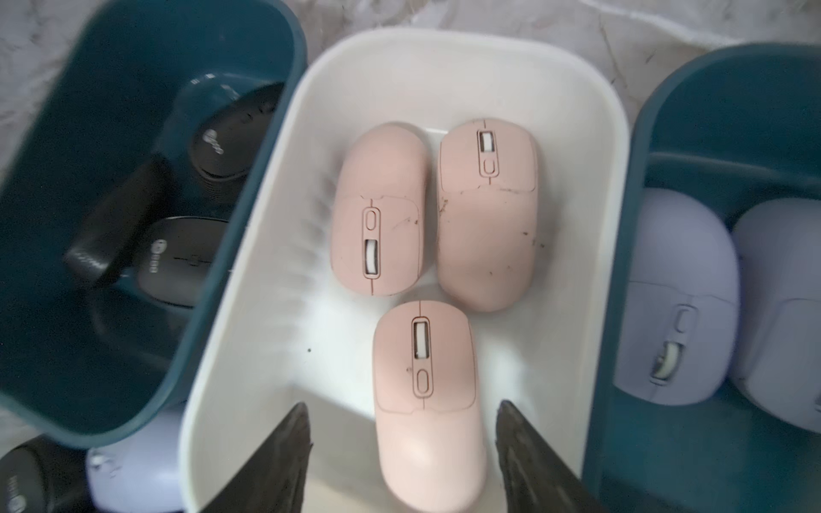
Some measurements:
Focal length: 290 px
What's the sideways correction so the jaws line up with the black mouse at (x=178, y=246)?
14.6cm left
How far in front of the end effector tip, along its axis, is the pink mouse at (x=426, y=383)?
3.9cm
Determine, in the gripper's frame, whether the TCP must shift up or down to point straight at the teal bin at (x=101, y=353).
Down
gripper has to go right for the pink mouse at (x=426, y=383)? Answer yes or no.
Yes
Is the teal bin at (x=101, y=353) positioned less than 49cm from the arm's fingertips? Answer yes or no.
Yes
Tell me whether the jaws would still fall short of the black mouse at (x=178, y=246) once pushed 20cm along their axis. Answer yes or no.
No
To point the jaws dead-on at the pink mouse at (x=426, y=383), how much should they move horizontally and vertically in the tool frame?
1.0cm right / 2.9cm down
